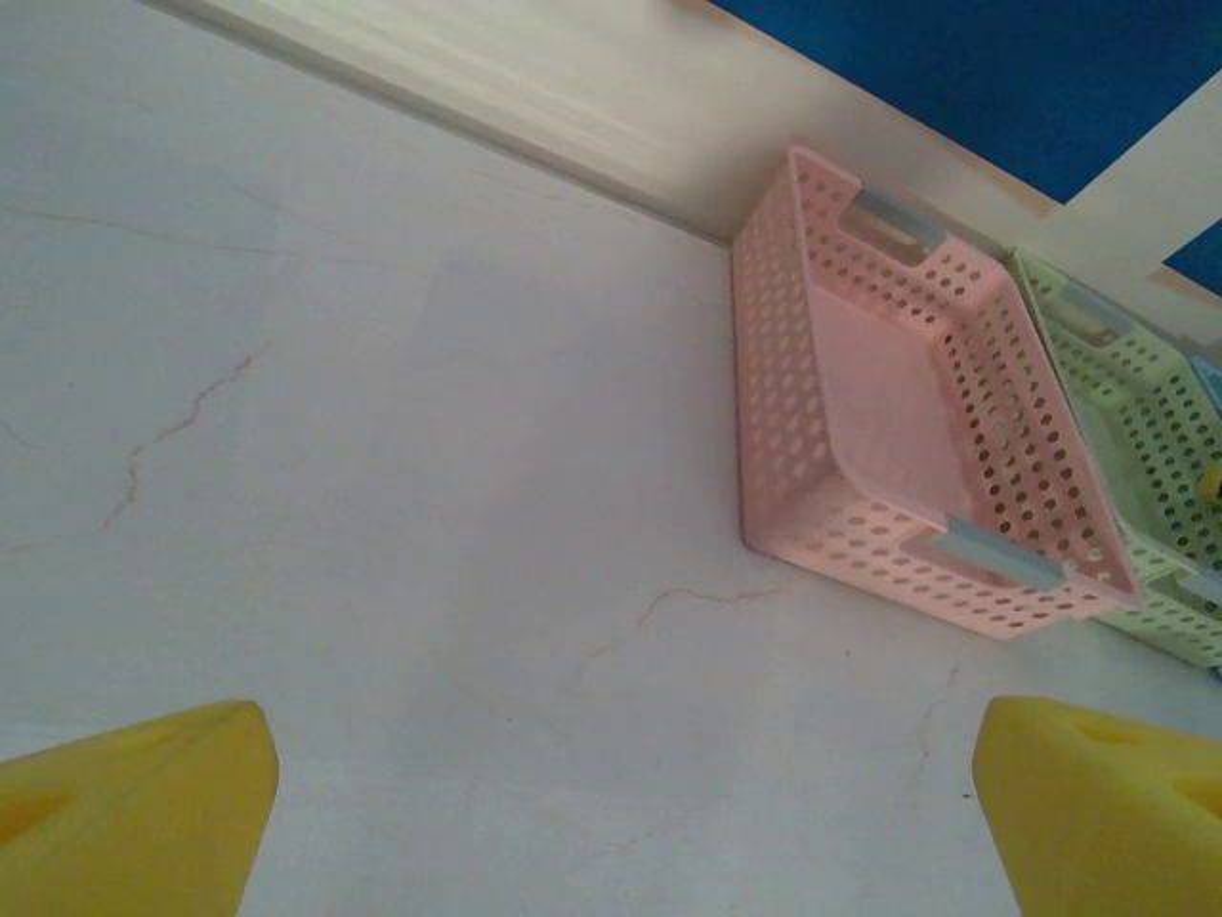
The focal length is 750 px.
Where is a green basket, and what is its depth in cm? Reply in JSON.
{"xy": [1142, 409], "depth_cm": 66.9}
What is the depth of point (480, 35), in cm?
46.0
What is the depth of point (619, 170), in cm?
53.6
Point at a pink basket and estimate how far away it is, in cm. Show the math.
Pixel: (919, 469)
Edge pixels: (789, 155), (966, 627)
Size in the image = √((966 - 789)² + (627 - 155)²) = 504 px
Physical size ≈ 31.2 cm
Depth = focal length · physical size / size in the image = 750 · 31.2 / 504 = 46.4 cm
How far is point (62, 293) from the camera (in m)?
0.291
